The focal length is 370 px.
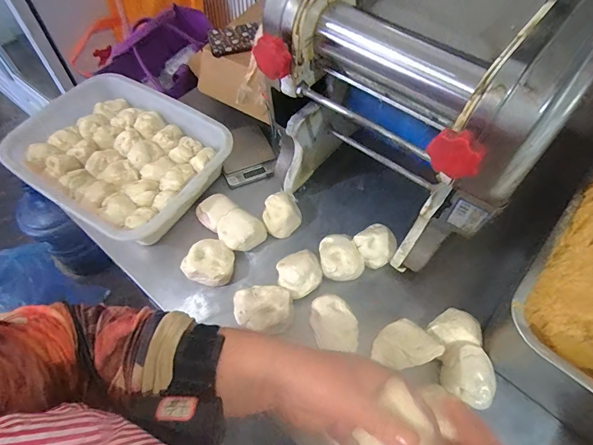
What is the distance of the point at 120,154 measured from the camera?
2.107 feet

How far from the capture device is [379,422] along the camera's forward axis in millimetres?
276

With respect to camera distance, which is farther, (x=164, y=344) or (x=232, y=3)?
(x=232, y=3)

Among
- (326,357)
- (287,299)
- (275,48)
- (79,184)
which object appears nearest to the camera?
(326,357)

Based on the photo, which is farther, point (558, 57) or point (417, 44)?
point (417, 44)

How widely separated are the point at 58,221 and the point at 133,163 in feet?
2.182

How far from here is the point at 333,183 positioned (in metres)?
0.689

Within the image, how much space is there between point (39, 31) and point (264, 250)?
94.0 centimetres

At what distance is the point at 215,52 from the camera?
731 mm

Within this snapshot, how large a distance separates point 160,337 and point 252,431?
96.2cm

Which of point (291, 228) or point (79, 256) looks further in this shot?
point (79, 256)

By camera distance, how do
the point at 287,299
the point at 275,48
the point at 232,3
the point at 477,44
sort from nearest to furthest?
the point at 275,48 → the point at 477,44 → the point at 287,299 → the point at 232,3

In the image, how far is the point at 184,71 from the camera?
0.820 metres

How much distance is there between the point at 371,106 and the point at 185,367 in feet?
1.450

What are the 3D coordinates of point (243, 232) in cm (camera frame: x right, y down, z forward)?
(-8.4, 1.6, 57.3)

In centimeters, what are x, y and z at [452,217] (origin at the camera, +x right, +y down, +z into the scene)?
(17.4, -0.5, 42.3)

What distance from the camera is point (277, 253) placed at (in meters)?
0.606

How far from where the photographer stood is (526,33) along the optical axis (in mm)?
326

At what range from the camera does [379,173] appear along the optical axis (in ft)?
2.329

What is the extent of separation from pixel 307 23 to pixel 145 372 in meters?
0.363

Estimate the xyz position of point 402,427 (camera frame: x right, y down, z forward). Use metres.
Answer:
(0.076, 0.147, 0.273)

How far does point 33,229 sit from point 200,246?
877mm

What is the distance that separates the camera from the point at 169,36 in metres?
0.868
